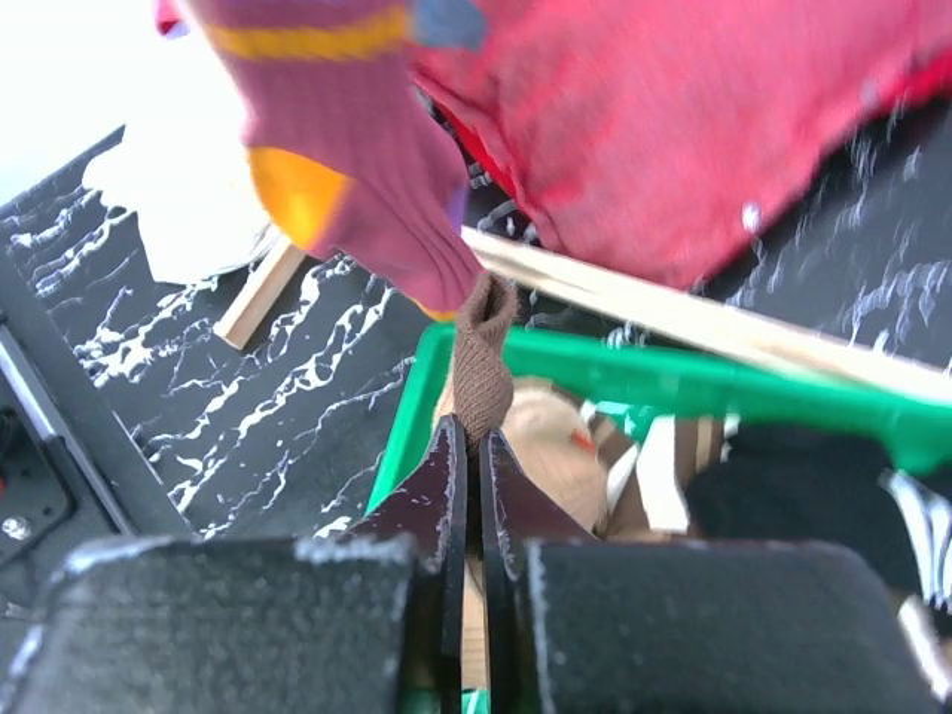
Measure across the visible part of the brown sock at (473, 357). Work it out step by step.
Actual size ≈ 1.2 cm
Opposite edges: (453, 356), (502, 360)
Apparent size = √((502 − 453)² + (360 − 356)²) = 49 px
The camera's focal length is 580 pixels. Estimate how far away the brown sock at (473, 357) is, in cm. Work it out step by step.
Depth = focal length × actual size ÷ apparent size = 580 × 1.2 ÷ 49 = 14.2 cm
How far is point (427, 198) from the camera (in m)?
0.267
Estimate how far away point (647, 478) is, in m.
0.347
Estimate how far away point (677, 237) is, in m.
0.381
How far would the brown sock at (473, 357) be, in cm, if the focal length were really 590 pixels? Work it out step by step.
Depth = focal length × actual size ÷ apparent size = 590 × 1.2 ÷ 49 = 14.4 cm
